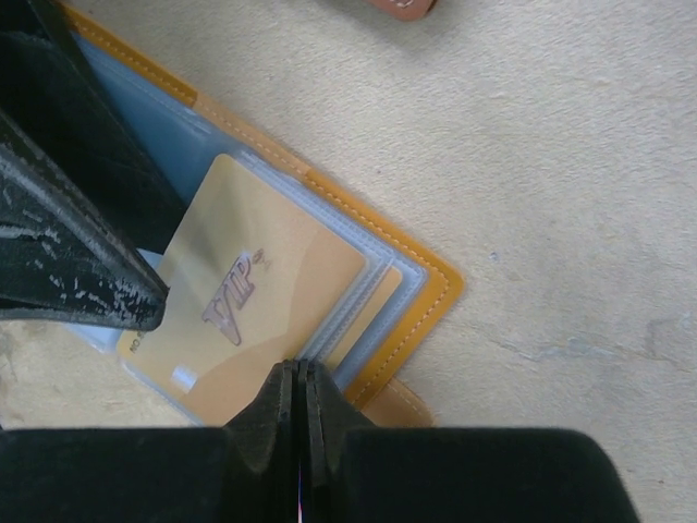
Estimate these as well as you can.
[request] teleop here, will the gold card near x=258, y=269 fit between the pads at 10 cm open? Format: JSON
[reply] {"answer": true}
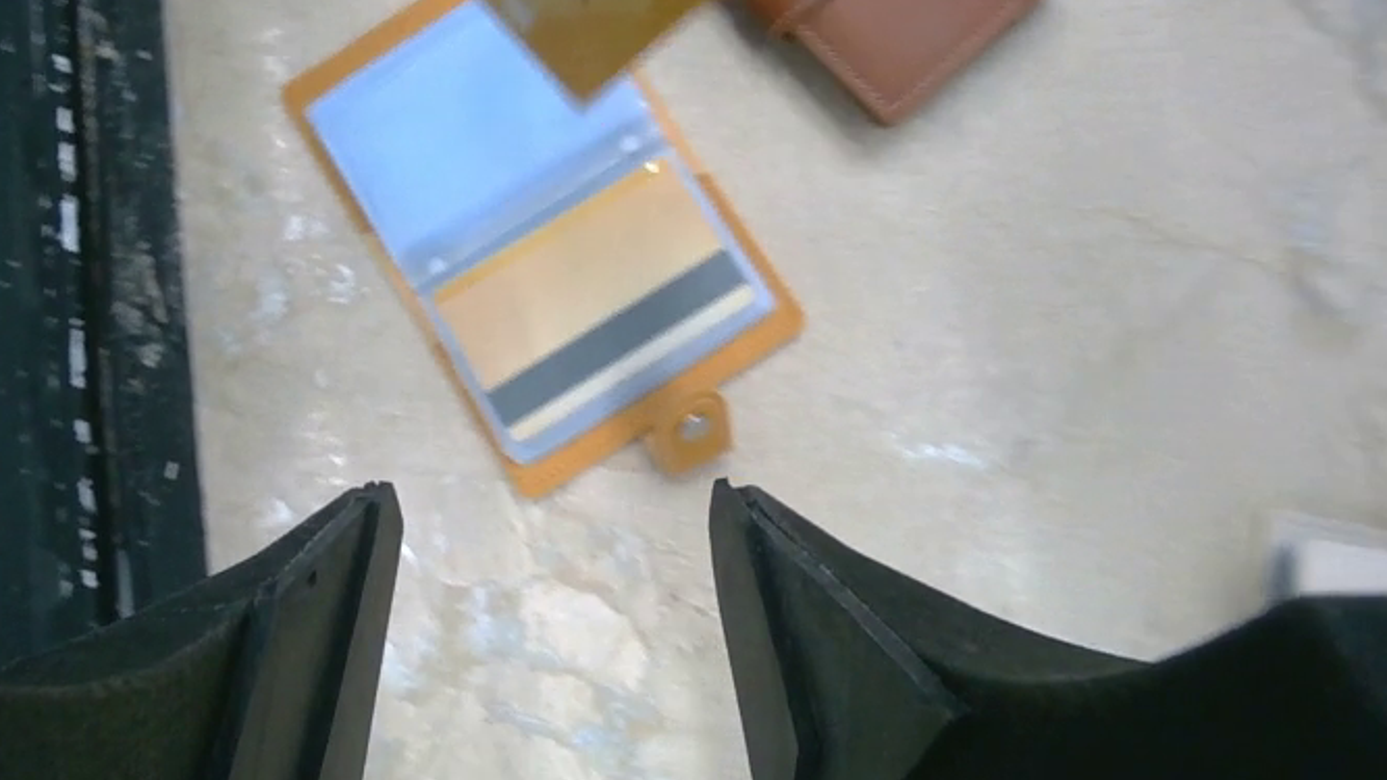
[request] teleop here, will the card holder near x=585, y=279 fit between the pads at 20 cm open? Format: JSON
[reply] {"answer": true}
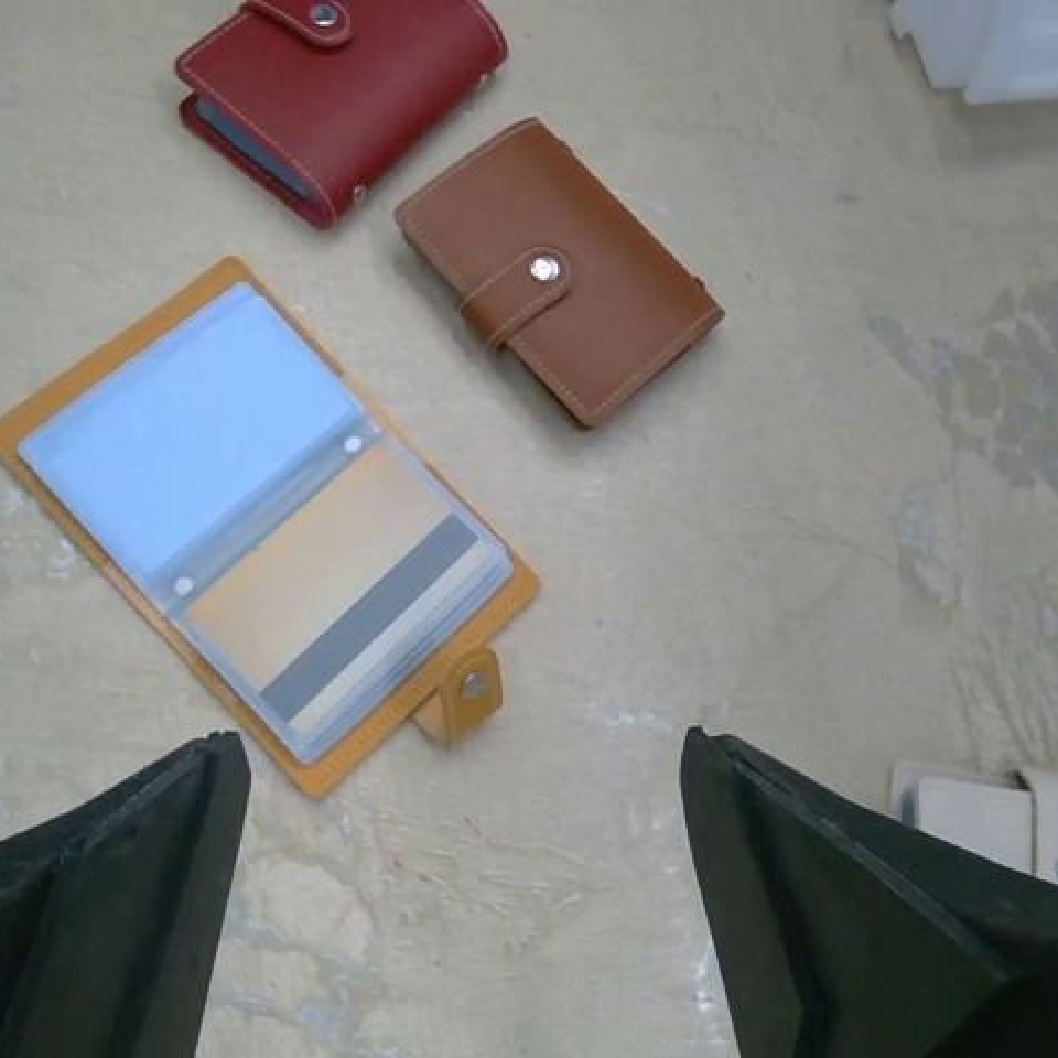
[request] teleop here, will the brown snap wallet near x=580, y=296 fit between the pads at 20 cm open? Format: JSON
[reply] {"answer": true}
